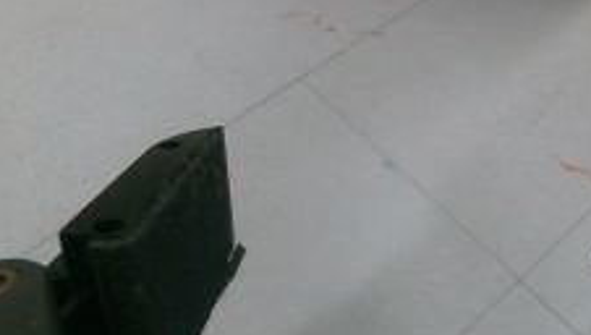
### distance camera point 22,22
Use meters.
Around 0.209 meters.

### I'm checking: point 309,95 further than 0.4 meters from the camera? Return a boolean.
False

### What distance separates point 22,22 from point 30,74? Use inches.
Estimated: 1.0 inches.

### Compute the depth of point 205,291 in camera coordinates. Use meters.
0.100 meters, roughly.

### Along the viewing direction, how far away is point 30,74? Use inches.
It's 7.7 inches away.

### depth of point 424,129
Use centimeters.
17.2 centimeters from the camera.

